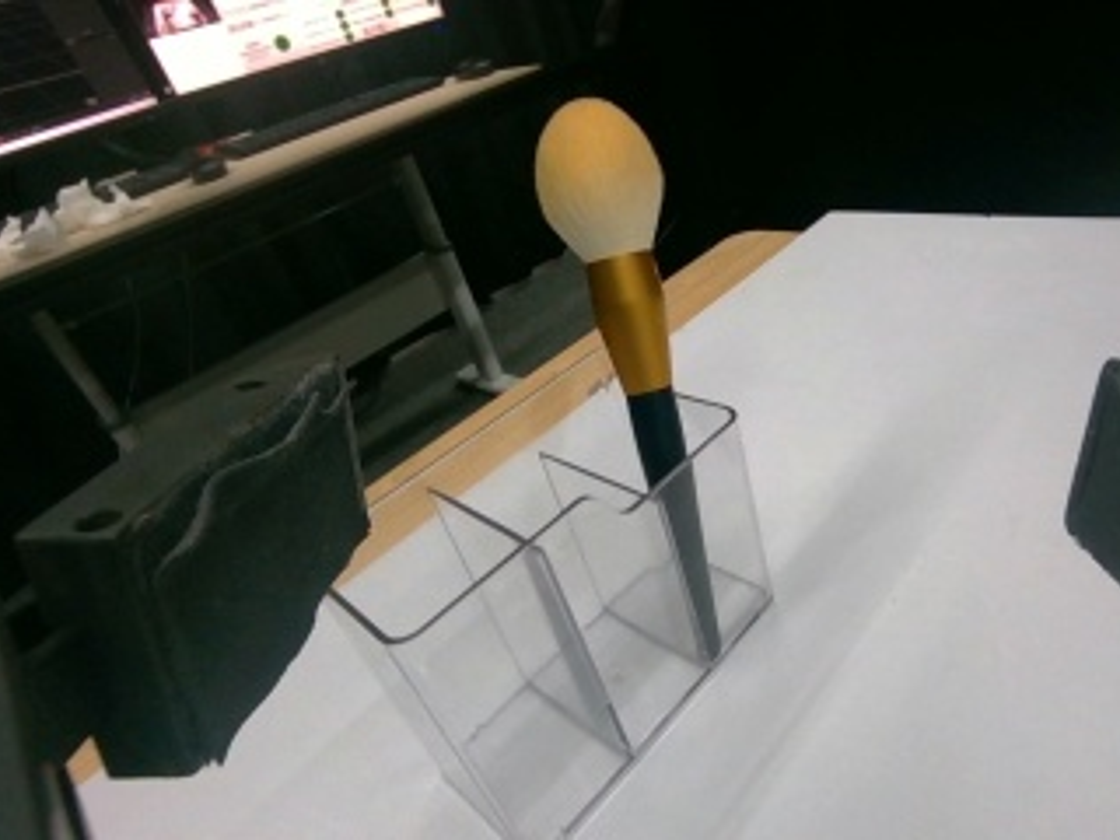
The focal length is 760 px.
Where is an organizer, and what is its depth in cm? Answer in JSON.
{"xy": [519, 617], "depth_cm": 20.0}
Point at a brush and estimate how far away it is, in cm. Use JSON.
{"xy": [596, 166], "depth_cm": 23.1}
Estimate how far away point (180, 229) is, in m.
0.938
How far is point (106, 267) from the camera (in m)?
0.890
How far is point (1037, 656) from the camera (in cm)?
24.8
